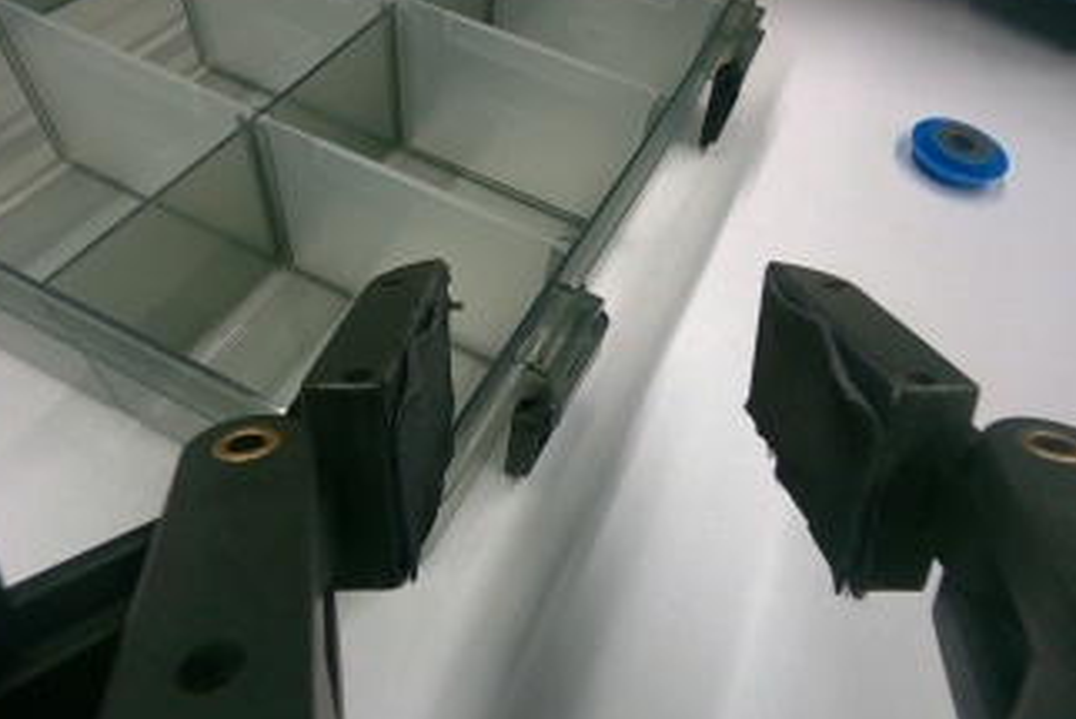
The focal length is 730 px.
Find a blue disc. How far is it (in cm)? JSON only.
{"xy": [960, 155], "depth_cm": 21.4}
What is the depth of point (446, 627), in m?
0.12
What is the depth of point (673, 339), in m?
0.17
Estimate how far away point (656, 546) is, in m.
0.14
